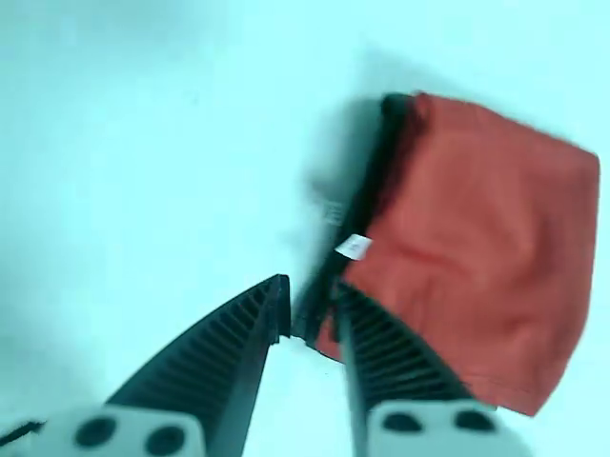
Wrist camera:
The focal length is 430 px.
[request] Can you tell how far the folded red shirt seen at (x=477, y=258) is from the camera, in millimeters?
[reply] 250
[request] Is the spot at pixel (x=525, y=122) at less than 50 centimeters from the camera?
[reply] yes
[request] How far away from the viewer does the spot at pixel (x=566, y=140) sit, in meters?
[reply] 0.281
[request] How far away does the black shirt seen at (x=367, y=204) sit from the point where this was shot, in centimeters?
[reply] 24.8
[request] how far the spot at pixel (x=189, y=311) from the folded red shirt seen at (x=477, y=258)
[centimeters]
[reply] 17.2
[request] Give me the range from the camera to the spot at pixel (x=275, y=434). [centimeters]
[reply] 28.2
